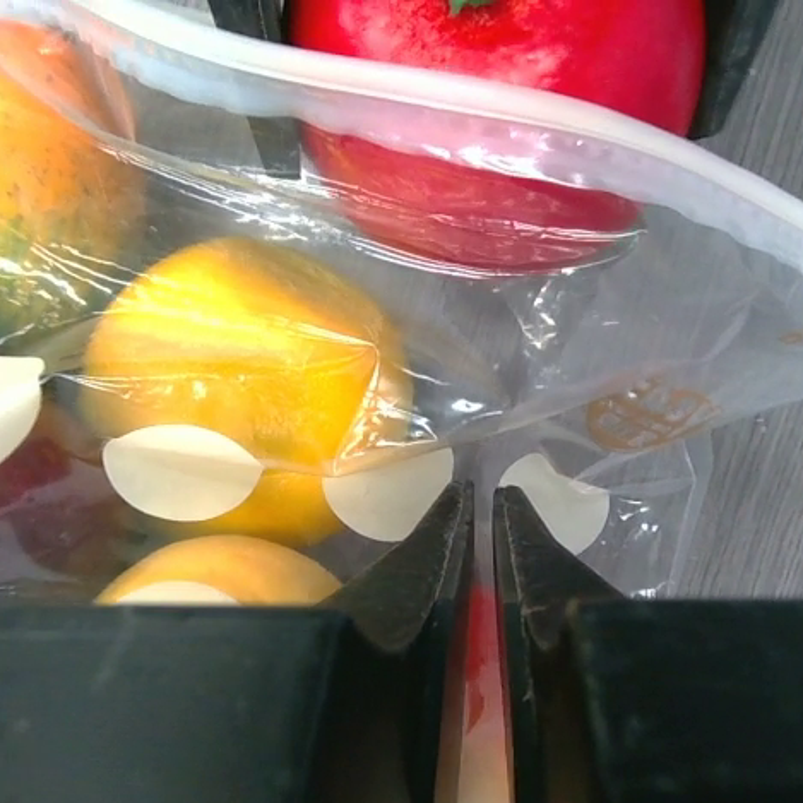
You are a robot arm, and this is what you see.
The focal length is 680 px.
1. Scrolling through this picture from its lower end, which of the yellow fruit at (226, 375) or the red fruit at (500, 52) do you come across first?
The yellow fruit
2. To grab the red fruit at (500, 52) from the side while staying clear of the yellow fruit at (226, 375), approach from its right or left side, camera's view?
Right
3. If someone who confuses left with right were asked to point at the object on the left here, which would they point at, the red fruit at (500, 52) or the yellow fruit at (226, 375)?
The red fruit
